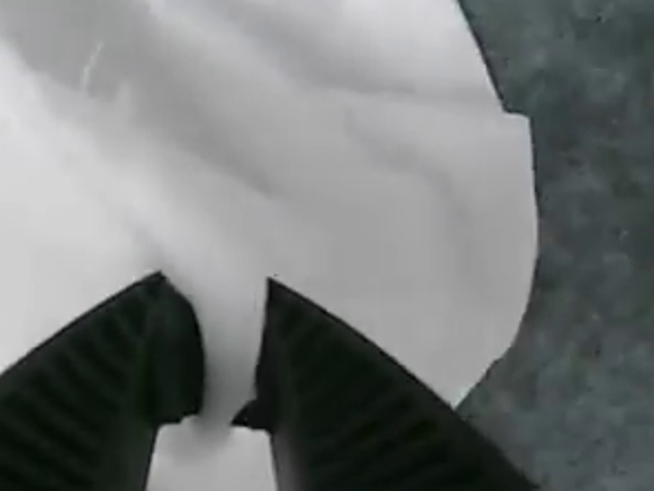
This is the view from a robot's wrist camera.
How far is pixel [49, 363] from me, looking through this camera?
4.3 in
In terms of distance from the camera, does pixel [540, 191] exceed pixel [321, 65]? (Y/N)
Y
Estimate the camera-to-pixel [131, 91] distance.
6.6 in
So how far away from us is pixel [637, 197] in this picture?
8.6 in
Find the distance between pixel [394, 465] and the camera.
3.9 in
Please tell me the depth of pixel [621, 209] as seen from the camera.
8.6 in
